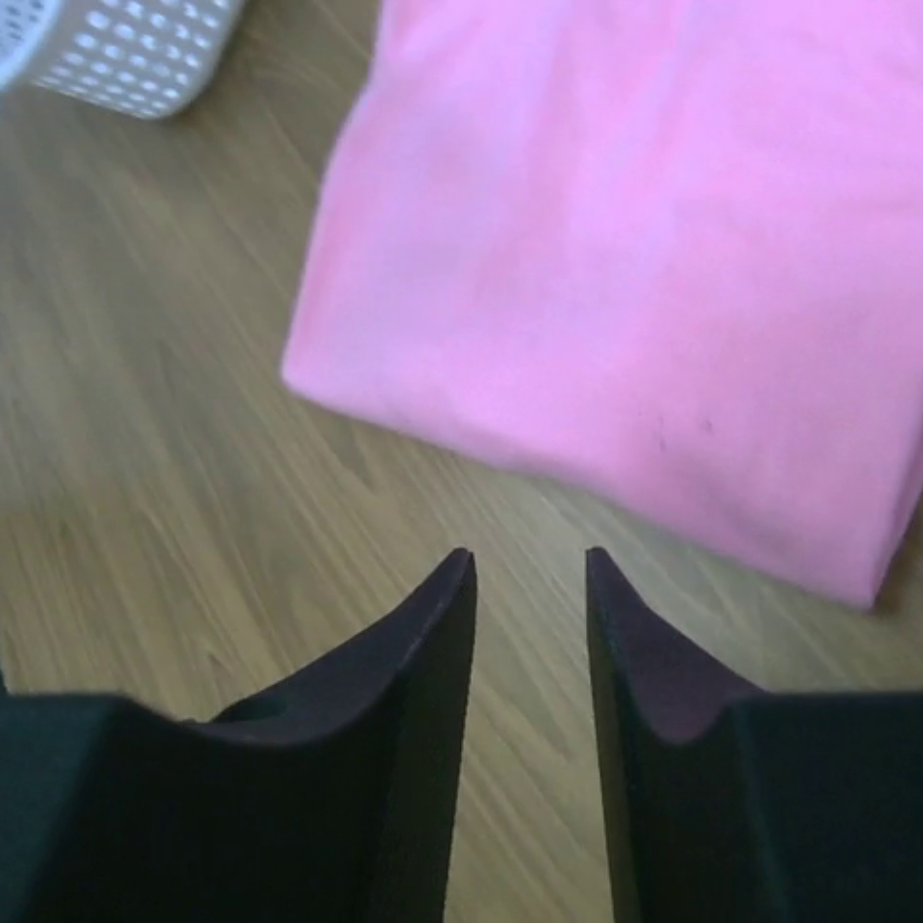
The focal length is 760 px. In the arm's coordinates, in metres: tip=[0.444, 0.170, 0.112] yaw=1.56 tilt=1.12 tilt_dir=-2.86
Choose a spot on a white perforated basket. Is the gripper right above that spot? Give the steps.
White perforated basket: at (139, 58)
Spot straight below the gripper: (706, 573)
Gap right in the picture ~ -0.270 m
Gap up in the picture ~ 0.261 m
Picture right, in the arm's axes = (cos(yaw), sin(yaw)) = (cos(1.56), sin(1.56)) = (0.011, 1.000)
Picture up, in the arm's axes = (-sin(yaw), cos(yaw)) = (-1.000, 0.011)
Move = gap right * picture right + gap up * picture up = -0.270 * (0.011, 1.000) + 0.261 * (-1.000, 0.011) = (-0.264, -0.267) m
Target = tip + move = (0.444, 0.170) + (-0.264, -0.267) = (0.180, -0.097) m
Length of the move = sqrt((-0.264)**2 + (-0.267)**2) = 0.375 m
Lined up (within 0.02 m)? 0.375 >= 0.02, so no
